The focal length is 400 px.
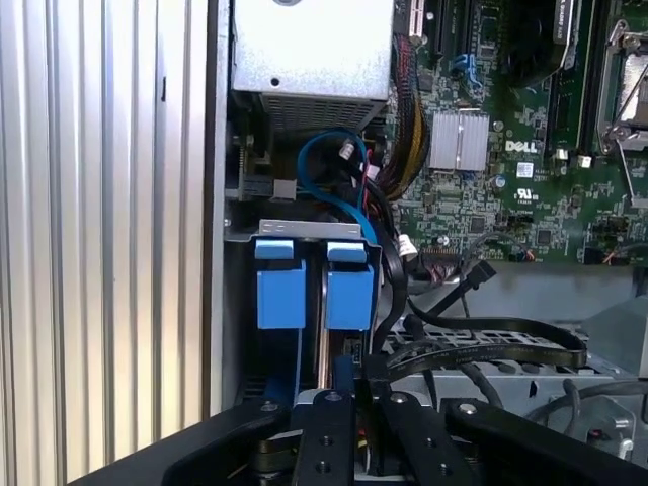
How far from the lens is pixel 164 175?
1.022 ft

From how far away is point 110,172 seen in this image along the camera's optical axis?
307 millimetres

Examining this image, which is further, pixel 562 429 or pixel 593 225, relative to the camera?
pixel 593 225

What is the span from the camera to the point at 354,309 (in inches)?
6.99

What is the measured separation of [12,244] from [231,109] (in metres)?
0.253

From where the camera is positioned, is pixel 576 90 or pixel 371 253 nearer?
pixel 371 253

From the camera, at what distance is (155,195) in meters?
0.312

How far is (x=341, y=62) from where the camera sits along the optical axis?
156mm

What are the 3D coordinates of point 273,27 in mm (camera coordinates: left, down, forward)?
(20, -84, 153)

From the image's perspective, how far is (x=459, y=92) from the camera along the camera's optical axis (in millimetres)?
303

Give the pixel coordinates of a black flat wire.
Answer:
(488, 353)

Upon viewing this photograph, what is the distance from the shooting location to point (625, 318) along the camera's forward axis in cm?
26.8

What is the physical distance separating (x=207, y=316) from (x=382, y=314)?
0.197 meters

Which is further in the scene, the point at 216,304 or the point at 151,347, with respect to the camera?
the point at 151,347

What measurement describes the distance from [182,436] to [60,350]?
0.285 m

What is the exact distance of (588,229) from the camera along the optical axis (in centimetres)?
32.7

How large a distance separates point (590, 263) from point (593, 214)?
0.041 m

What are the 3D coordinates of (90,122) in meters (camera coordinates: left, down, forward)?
(0.178, -0.095, 0.301)
